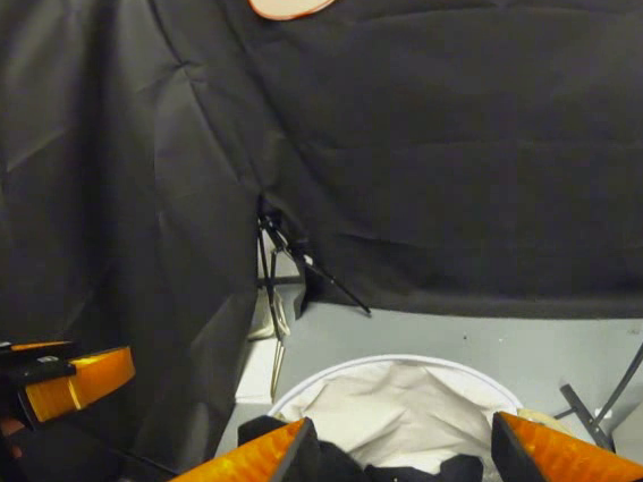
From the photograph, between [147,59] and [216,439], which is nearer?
[147,59]

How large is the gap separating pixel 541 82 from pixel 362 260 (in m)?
0.711

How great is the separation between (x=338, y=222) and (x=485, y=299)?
1.585 ft

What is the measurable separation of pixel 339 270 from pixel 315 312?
222 mm

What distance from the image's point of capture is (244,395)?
3.425 ft

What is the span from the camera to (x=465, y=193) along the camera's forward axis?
0.778 metres

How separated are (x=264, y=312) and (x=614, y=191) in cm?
108.8

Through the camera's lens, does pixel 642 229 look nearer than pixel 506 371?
Yes

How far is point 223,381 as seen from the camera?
104.1 centimetres

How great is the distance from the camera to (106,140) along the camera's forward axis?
780 millimetres

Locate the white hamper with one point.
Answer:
(355, 385)

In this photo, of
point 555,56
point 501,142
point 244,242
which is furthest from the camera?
point 244,242

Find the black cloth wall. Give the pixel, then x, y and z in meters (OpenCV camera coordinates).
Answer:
[458,158], at (0.295, -0.211, 0.738)

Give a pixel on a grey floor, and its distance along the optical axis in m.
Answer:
[458, 340], 0.931 m

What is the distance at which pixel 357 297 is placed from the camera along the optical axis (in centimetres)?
114.6

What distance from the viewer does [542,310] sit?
853mm

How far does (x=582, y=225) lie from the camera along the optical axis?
68.8cm

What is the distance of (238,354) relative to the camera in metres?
1.083

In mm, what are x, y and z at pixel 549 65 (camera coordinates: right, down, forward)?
(427, -411, 535)

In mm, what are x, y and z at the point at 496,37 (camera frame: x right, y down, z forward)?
(318, -468, 552)
